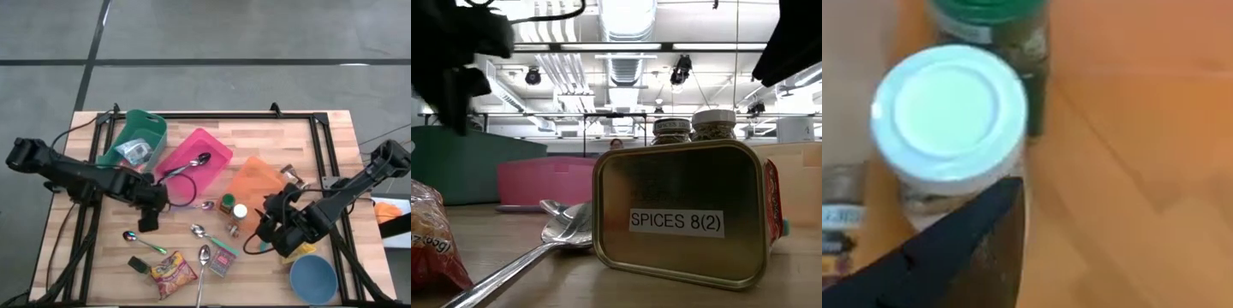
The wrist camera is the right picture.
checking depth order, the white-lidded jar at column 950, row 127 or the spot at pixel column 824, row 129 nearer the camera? The white-lidded jar at column 950, row 127, I think.
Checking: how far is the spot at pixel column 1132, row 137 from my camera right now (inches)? 10.9 inches from the camera.
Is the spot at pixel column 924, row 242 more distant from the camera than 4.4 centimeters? yes
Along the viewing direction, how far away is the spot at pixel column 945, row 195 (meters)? Maybe 0.167 meters.
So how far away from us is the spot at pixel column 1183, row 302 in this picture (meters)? Approximately 0.244 meters.
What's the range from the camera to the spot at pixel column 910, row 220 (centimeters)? I'd estimate 18.8 centimeters.
